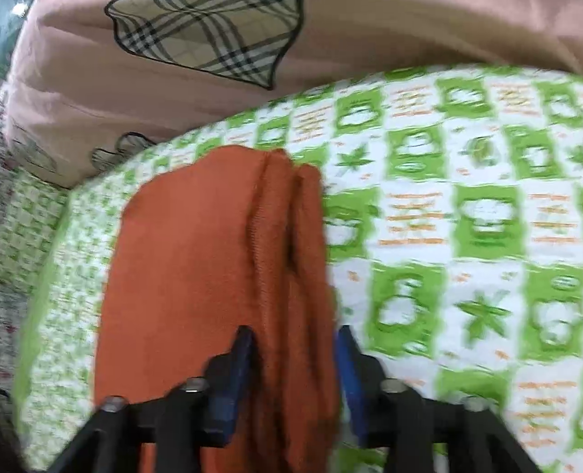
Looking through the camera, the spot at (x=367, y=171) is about 17 centimeters away.
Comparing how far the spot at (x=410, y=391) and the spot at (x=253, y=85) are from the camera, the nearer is the spot at (x=410, y=391).
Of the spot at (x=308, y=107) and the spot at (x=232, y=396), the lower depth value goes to the spot at (x=232, y=396).
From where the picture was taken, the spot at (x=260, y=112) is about 27 centimeters away.
